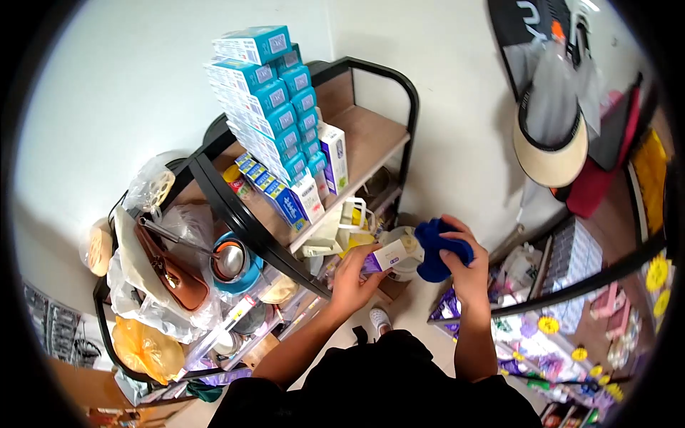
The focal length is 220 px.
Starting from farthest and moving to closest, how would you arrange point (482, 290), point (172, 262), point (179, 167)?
point (179, 167) > point (172, 262) > point (482, 290)

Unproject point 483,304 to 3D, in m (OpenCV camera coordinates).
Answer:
(0.227, 0.157, 0.288)

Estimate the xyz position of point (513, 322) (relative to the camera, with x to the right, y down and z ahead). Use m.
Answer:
(0.621, 0.421, 0.562)

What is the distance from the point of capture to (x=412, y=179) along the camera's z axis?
1078mm

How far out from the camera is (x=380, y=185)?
114.4 cm

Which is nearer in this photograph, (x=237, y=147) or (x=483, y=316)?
(x=483, y=316)

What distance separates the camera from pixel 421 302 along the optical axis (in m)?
1.42

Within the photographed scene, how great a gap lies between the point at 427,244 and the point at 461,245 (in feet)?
0.19

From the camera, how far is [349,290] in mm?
361

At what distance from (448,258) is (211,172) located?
0.56 metres

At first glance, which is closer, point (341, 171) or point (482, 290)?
point (482, 290)

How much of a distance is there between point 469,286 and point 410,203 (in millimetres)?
1013

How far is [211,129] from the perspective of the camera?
0.59 m

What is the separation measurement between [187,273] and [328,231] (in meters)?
0.47

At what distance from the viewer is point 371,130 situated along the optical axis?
0.82 metres

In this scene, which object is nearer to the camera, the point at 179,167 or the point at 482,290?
the point at 482,290

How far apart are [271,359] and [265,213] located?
1.521ft

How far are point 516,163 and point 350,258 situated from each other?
25.26 inches

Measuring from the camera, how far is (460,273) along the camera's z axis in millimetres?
297

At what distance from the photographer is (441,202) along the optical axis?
3.680 ft

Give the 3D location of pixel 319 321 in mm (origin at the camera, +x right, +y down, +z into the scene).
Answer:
(-51, 204, 364)

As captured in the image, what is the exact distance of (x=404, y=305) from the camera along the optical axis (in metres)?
1.45

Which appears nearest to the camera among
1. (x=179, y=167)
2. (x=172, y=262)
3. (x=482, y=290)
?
(x=482, y=290)
